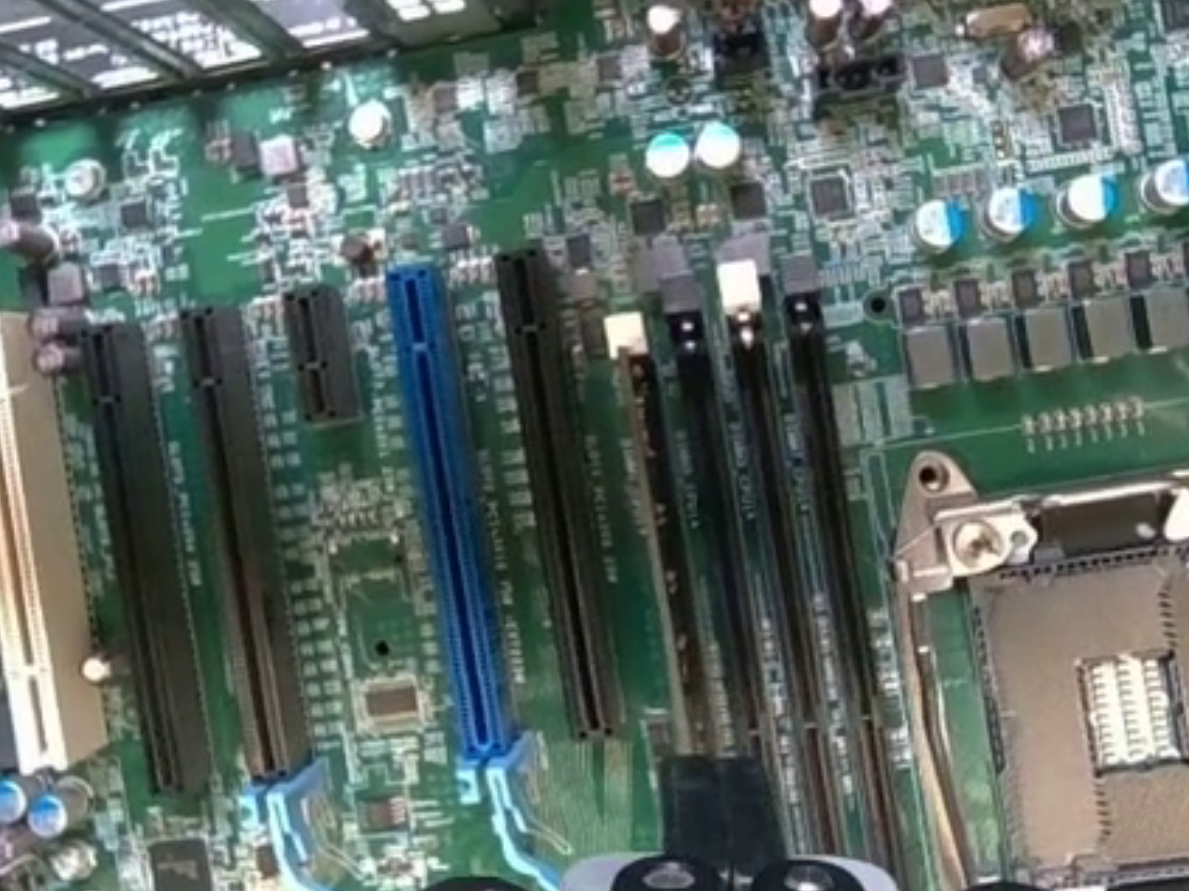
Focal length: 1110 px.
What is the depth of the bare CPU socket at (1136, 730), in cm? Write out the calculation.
Actual size: about 5.8 cm
Edge pixels: (1111, 556), (1157, 873)
Size in pixels = sqrt((1157 - 1111)^2 + (873 - 556)^2) = 320 px
Depth = focal length * actual size / size in pixels = 1110 * 5.8 / 320 = 20.1 cm
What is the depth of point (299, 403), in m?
0.213
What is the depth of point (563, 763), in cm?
21.0
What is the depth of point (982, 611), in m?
0.200
